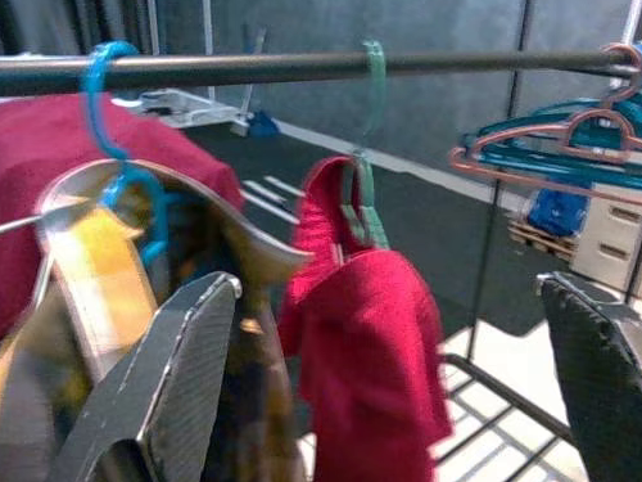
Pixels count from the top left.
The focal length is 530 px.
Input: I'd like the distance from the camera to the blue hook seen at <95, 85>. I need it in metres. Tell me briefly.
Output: From the lens, the blue hook seen at <95, 85> is about 0.236 metres away.
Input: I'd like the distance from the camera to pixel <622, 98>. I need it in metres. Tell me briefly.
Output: From the lens, pixel <622, 98> is about 0.560 metres away.
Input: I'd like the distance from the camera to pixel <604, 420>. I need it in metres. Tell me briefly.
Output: From the lens, pixel <604, 420> is about 0.081 metres away.
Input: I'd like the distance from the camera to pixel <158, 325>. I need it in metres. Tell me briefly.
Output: From the lens, pixel <158, 325> is about 0.088 metres away.
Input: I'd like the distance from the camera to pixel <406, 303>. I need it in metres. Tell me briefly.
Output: From the lens, pixel <406, 303> is about 0.339 metres away.
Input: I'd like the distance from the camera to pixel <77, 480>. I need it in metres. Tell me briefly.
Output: From the lens, pixel <77, 480> is about 0.066 metres away.
